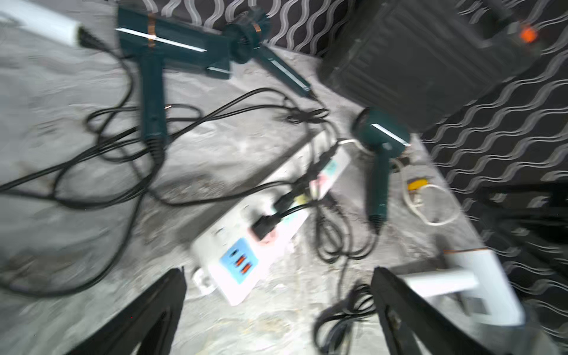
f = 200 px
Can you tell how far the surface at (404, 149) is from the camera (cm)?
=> 43.7 cm
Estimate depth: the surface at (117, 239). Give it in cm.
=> 20.6 cm
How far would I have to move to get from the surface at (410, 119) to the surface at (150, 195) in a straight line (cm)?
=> 63.6 cm
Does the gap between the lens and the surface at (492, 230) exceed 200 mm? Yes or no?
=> yes
